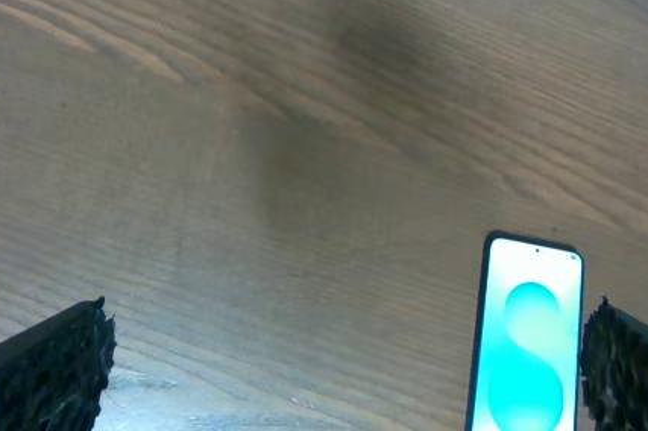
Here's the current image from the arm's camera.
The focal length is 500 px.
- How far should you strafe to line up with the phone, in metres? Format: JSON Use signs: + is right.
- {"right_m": 0.126}
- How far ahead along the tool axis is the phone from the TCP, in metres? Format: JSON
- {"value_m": 0.199}
